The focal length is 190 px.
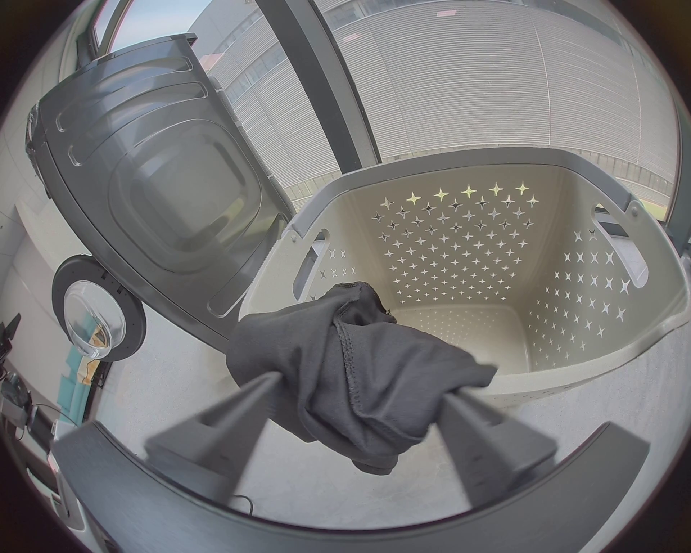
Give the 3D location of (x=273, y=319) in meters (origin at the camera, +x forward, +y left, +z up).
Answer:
(0.099, 0.041, -0.024)

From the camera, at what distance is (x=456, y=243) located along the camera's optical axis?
28.9cm

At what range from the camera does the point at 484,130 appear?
1.149ft

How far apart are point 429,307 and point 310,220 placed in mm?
363

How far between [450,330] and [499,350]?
0.397 ft

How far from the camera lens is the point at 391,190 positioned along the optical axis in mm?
256

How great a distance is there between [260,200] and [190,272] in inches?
8.88

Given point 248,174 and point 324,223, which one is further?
point 248,174

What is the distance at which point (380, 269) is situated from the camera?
1.225ft

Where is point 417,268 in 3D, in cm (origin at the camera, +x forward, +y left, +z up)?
(36.2, -14.3, 1.5)

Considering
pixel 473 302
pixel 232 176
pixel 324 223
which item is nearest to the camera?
pixel 324 223

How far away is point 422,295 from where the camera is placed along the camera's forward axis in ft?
1.384

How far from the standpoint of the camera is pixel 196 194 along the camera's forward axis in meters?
0.270

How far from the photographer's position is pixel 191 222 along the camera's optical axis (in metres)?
0.268

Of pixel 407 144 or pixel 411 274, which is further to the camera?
pixel 407 144

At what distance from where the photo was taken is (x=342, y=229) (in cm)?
28.8

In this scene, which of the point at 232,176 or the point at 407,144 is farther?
the point at 407,144

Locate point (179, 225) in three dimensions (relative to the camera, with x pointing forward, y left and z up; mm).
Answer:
(250, 288, 87)

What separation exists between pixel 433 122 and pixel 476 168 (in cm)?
34.7

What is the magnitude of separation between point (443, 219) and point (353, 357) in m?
0.267

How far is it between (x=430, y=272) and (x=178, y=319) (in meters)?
0.482

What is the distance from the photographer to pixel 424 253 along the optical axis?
0.330 m

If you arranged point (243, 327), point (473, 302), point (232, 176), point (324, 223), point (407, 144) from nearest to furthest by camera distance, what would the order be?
point (243, 327) → point (324, 223) → point (232, 176) → point (473, 302) → point (407, 144)
